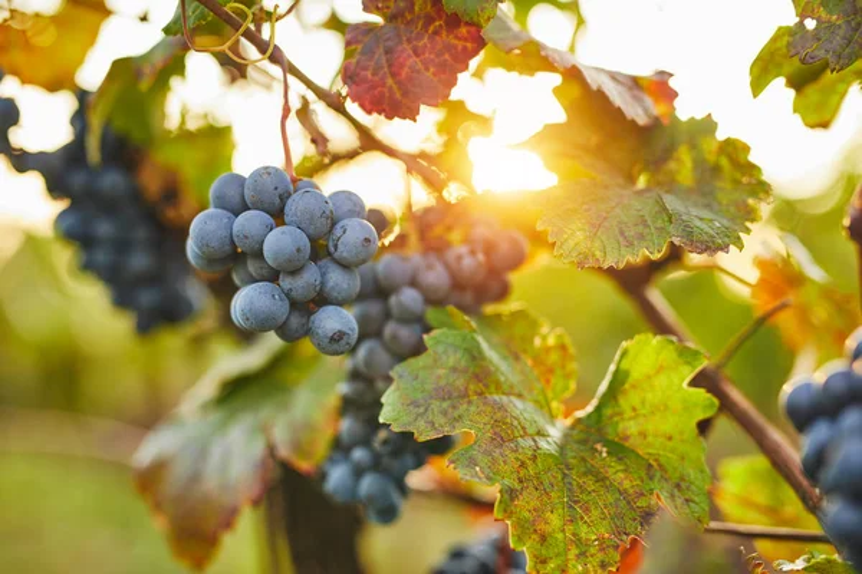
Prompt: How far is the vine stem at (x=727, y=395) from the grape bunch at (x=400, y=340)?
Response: Straight line: 4.9 inches.

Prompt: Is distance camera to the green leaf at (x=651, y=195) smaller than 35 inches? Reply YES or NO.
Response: YES

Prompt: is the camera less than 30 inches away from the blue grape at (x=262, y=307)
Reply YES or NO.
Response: YES

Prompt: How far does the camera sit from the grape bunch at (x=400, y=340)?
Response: It's 14.6 inches away.

